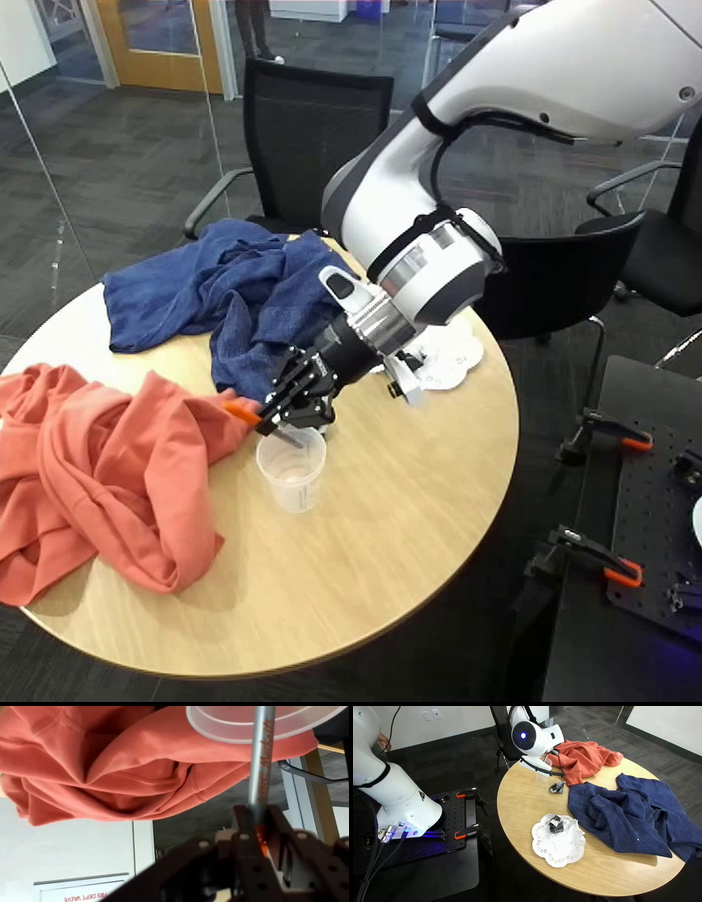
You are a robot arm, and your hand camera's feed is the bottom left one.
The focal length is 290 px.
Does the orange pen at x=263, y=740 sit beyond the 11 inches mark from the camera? Nope.
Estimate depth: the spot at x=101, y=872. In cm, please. About 264.1 centimeters.
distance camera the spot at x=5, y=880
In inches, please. About 92.7 inches.
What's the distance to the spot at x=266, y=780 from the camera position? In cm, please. About 15.0 centimeters.
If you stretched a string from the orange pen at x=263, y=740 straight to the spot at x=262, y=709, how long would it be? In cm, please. About 1.6 centimeters.
